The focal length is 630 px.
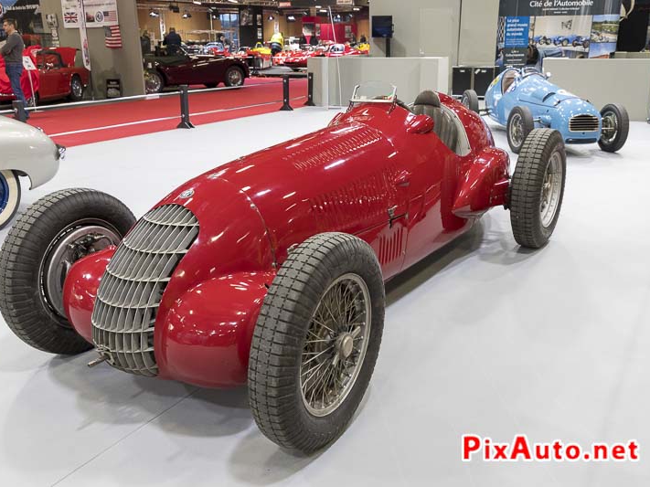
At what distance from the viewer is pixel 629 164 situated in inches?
313

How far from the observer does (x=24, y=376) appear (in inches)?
124

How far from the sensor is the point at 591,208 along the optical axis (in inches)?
237

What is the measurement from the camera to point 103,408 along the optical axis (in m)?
2.85

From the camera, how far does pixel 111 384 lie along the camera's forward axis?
3.05m

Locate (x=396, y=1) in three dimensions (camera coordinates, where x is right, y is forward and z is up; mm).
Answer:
(2042, 17911, 6941)

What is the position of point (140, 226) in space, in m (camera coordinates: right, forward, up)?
(-0.85, 2.89, 0.08)

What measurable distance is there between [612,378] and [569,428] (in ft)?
1.80

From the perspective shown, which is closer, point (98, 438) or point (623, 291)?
point (98, 438)

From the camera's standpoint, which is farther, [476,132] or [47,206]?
[476,132]

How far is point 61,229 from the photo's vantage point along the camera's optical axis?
313 centimetres

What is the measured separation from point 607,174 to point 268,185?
18.9 ft

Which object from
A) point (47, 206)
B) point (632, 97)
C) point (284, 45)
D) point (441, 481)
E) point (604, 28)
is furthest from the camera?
point (284, 45)

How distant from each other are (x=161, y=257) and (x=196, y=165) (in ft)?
18.2

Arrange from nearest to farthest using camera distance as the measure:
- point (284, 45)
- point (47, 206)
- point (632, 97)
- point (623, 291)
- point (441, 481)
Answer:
1. point (441, 481)
2. point (47, 206)
3. point (623, 291)
4. point (632, 97)
5. point (284, 45)

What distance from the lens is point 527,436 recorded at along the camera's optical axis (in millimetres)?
2645

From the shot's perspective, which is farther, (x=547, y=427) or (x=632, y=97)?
(x=632, y=97)

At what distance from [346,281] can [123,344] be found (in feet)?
3.13

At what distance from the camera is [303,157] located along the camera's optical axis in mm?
3359

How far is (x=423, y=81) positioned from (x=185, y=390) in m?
11.8

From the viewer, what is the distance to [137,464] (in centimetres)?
248

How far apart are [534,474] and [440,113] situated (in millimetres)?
2848

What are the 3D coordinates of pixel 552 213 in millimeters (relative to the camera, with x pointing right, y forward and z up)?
(1850, 5086, 245)
